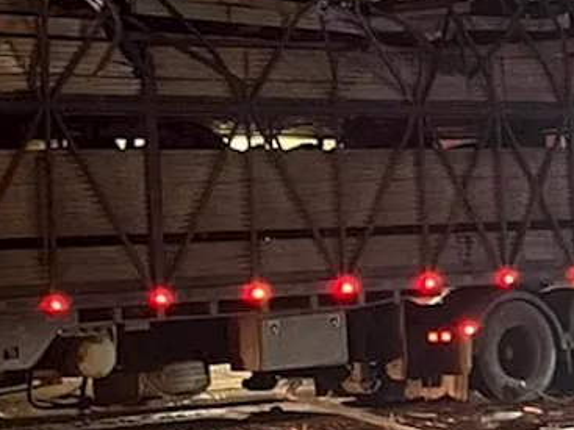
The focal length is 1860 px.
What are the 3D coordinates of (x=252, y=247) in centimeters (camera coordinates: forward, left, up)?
(1489, 27, -26)

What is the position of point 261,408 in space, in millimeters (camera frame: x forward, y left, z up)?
(16355, 217, -1689)

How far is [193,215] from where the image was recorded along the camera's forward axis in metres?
14.6

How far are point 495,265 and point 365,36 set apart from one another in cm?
233

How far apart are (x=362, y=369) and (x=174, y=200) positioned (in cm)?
293

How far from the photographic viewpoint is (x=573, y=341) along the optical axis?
55.6 feet

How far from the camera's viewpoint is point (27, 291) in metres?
13.7

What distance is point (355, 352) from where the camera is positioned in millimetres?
16097

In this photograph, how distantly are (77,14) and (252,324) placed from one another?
286cm

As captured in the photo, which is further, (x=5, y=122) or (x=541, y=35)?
(x=541, y=35)

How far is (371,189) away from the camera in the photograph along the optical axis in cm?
1559

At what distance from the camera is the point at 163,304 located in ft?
47.0

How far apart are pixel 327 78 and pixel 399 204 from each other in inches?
49.7

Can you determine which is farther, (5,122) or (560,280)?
(560,280)

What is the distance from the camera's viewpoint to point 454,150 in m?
16.2

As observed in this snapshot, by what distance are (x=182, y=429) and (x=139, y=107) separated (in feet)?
8.78

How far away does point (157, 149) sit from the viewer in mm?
14353

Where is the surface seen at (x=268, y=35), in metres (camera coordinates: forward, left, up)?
(15.20, 0.15, 1.47)

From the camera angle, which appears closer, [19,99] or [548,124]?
[19,99]

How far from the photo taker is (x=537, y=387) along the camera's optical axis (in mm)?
16531

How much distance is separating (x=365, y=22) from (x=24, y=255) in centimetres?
383
